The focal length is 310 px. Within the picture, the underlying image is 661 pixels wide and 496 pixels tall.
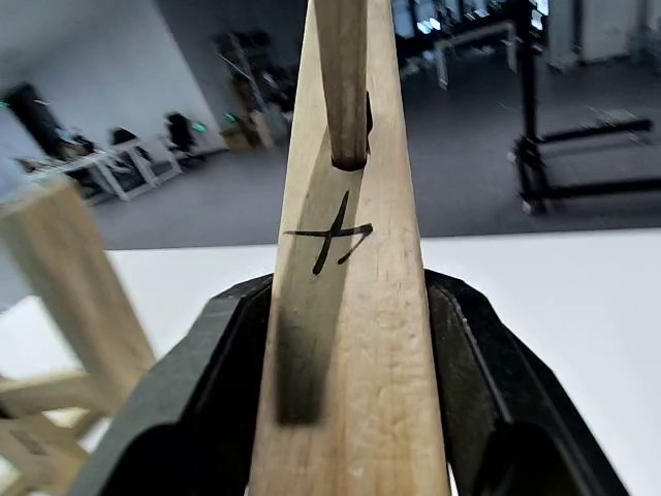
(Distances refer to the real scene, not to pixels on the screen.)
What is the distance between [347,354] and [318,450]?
21 mm

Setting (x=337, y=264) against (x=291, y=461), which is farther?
(x=337, y=264)

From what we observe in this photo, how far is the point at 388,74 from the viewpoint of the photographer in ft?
0.404

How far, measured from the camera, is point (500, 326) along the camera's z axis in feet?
0.211

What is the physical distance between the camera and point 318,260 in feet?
0.301

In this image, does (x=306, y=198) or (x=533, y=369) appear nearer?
(x=533, y=369)

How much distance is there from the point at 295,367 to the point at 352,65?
0.251 feet

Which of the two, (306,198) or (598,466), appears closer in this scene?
(598,466)

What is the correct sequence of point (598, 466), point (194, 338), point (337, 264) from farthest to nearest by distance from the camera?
point (337, 264) > point (194, 338) > point (598, 466)

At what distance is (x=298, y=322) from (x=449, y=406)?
0.041 m

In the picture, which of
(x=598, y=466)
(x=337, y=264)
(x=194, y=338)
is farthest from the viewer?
(x=337, y=264)

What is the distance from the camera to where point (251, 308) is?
77mm

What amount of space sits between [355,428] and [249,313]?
3.6 centimetres

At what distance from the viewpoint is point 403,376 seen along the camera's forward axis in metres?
0.073

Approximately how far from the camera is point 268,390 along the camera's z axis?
0.251ft

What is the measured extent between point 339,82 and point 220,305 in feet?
0.211

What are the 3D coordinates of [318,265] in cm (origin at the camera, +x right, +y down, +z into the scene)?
(-0.7, 0.0, 9.1)

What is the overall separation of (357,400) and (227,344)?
0.032m

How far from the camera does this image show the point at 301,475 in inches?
2.66

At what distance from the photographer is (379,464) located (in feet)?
0.218

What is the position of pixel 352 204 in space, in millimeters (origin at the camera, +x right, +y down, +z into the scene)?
(3, -19, 99)

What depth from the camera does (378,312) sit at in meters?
0.081

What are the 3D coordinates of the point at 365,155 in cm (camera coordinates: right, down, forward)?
(0.8, -3.6, 10.3)
